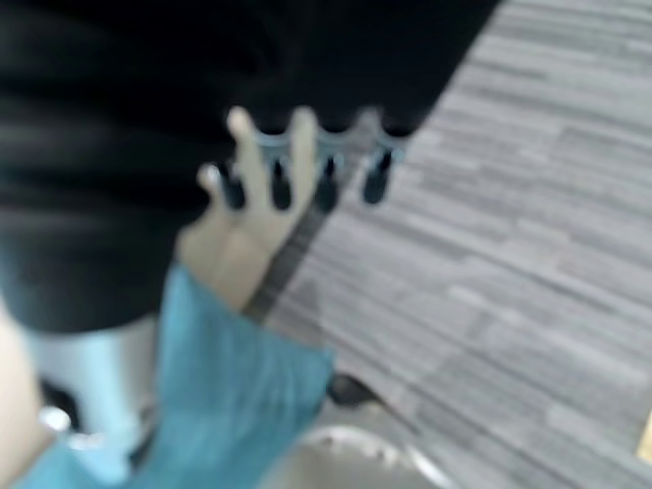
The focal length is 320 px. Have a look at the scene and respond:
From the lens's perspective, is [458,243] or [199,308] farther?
[458,243]

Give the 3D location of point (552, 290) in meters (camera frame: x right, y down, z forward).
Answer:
(0.415, 0.053, 0.553)

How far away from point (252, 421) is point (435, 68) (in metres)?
0.454

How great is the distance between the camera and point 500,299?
0.571 m

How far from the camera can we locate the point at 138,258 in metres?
0.103

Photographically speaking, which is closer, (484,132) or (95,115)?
(95,115)

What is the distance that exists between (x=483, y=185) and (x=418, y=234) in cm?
16.3

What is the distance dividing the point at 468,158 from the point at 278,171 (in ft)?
2.218

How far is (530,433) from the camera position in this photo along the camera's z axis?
49.4cm

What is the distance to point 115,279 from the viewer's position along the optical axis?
0.105m

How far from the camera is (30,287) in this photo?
9.9cm

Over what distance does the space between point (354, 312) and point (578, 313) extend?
0.370 m

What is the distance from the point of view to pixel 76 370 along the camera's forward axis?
134 millimetres

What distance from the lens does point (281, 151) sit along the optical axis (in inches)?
4.82

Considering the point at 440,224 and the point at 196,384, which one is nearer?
the point at 196,384

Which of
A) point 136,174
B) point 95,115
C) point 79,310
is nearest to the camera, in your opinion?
point 95,115

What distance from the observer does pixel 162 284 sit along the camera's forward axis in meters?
0.123

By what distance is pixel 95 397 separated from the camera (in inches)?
5.84

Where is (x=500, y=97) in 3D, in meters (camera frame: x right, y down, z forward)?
(0.416, -0.357, 0.707)

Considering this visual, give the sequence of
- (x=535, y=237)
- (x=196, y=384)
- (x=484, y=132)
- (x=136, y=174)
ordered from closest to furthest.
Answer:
1. (x=136, y=174)
2. (x=196, y=384)
3. (x=535, y=237)
4. (x=484, y=132)

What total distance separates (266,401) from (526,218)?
1.854 feet

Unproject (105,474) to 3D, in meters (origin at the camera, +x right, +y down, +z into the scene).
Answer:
(-0.131, 0.136, 0.204)

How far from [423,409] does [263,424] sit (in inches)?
10.88
